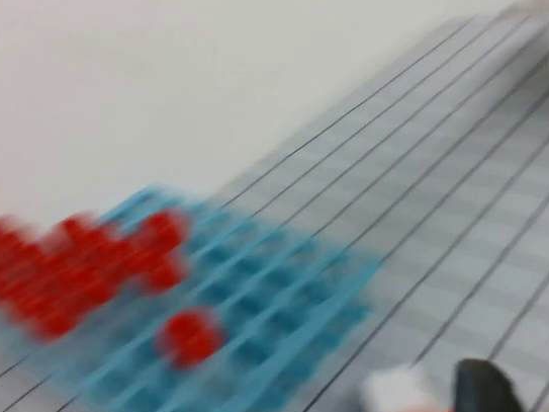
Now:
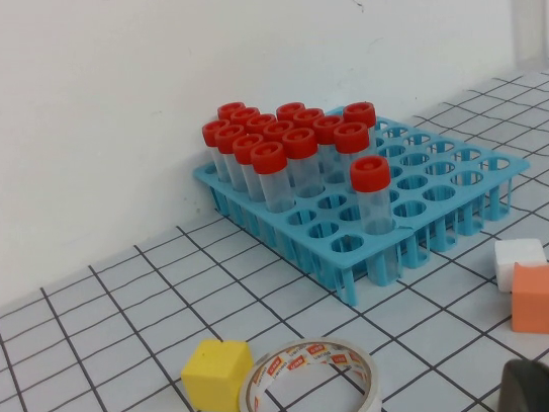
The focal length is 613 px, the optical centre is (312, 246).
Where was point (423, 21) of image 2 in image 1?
[232, 72]
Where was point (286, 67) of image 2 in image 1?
[66, 160]
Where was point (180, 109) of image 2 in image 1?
out of view
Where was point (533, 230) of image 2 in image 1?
[403, 335]
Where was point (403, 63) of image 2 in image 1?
[219, 122]
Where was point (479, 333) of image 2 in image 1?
out of view
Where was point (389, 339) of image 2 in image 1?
out of view
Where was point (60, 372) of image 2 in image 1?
out of view
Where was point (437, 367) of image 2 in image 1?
out of view
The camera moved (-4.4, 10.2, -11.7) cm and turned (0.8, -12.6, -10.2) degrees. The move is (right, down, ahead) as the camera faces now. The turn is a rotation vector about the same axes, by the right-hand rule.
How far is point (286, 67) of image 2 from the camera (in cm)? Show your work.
Same point in image 1: (66, 160)
Lens distortion: small
Without the rotation = (66, 160) rotated by (-0.8, 12.6, 10.2) degrees = (229, 145)
Parallax in y = 145 - 67 = 78 px
Pixels from centre = 145 - 246 = -101 px
Depth = (focal length · move down - pixels from centre · move ahead) / parallax = (613 · 10.2 - (-101) · (-11.7)) / 78 = (6252.6 - 1181.7) / 78 = 5070.9 / 78 = 65.0 cm
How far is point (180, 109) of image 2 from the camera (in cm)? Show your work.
Same point in image 1: out of view, so can't triangulate
Depth ≈ 60.7 cm
